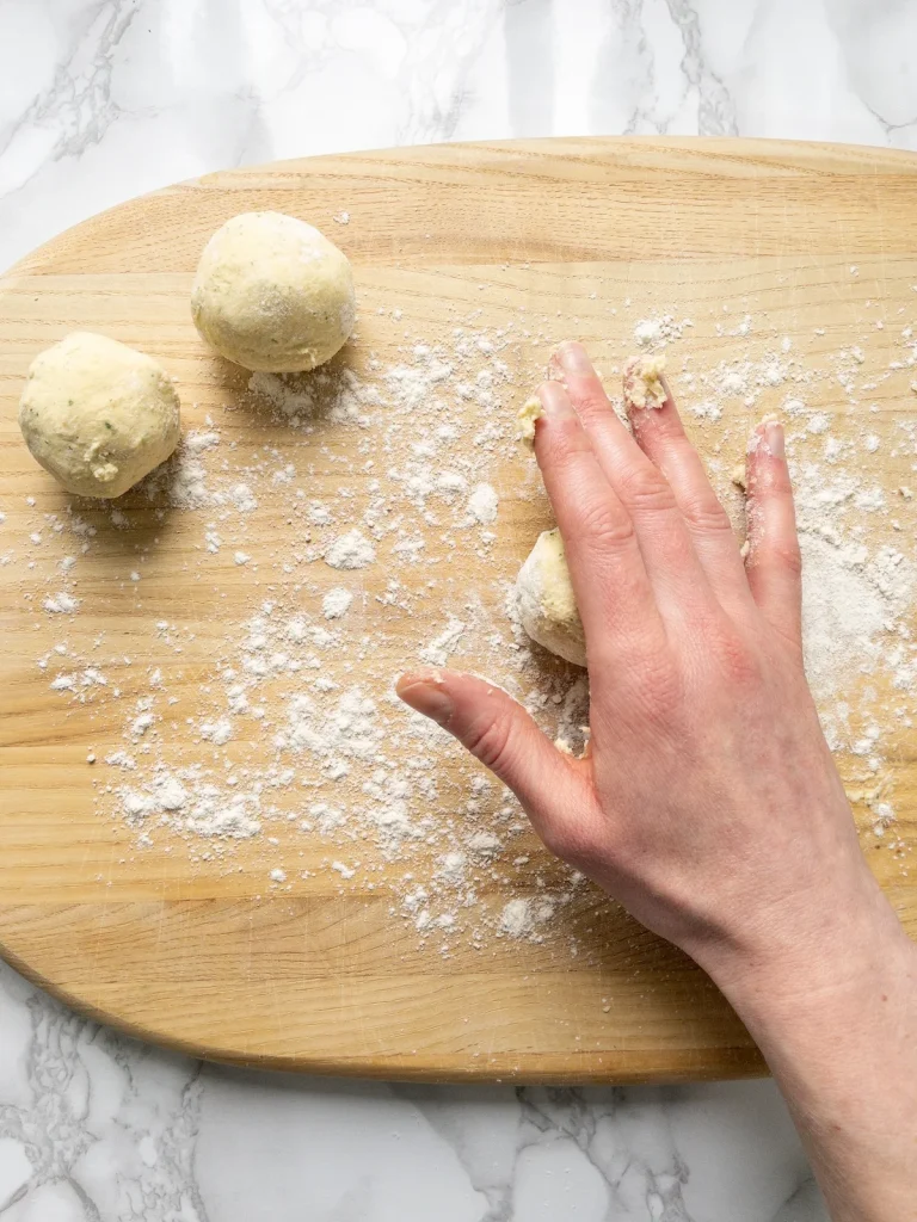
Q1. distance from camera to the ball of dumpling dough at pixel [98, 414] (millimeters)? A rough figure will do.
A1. about 390mm

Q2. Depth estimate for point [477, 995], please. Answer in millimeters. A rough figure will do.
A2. about 414mm

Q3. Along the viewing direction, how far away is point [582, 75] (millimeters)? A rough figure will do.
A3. about 471mm

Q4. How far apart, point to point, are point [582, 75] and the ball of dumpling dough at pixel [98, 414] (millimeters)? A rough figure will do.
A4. about 210mm

